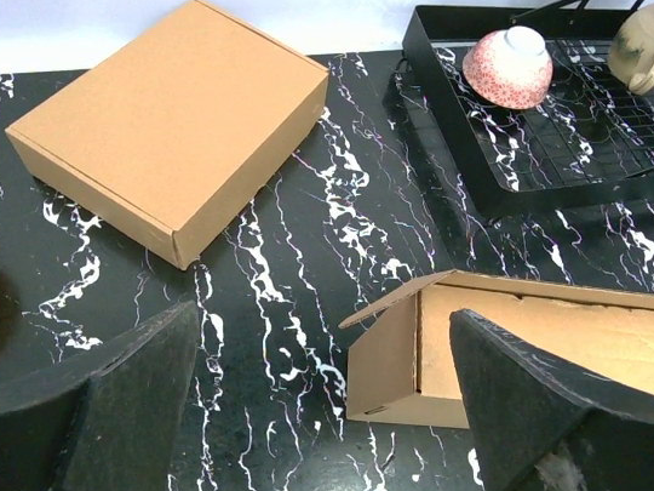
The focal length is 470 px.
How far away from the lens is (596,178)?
588mm

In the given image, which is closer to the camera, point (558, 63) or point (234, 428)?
point (234, 428)

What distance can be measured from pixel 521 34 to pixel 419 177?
222mm

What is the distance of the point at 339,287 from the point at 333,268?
2.1cm

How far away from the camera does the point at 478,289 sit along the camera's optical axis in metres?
0.257

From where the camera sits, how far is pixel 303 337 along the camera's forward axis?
0.425m

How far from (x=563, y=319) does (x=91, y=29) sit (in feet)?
1.831

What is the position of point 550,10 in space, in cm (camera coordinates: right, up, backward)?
(29.5, 31.0, -62.0)

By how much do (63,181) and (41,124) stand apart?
0.052 metres

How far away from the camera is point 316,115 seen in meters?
0.542

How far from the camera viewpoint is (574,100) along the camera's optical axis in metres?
0.662

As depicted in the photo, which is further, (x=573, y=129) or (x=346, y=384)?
(x=573, y=129)

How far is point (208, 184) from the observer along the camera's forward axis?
417 millimetres

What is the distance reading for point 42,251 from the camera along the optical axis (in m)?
0.426

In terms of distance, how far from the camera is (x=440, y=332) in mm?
246

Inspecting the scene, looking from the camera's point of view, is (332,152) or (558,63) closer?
(332,152)

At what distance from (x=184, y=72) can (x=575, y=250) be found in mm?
463

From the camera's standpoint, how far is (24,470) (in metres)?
0.068

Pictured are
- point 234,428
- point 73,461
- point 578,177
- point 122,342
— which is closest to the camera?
point 73,461

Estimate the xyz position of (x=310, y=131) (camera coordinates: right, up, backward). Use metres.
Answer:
(-0.019, 0.132, -0.550)

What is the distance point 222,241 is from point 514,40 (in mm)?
422

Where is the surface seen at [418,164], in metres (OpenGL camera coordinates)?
(0.107, 0.095, -0.552)

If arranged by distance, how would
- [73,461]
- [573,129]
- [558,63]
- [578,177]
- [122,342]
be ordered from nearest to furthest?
[73,461] < [122,342] < [578,177] < [573,129] < [558,63]
